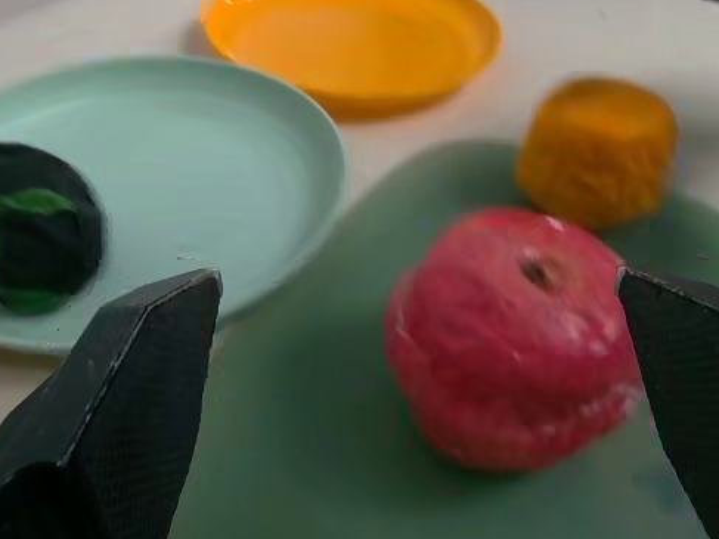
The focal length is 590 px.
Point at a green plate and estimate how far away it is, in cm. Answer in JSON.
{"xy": [213, 166], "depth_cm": 28.9}
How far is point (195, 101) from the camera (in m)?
0.32
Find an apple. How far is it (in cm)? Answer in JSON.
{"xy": [511, 353], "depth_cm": 14.6}
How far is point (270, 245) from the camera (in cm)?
25.1
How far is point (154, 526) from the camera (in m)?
0.07
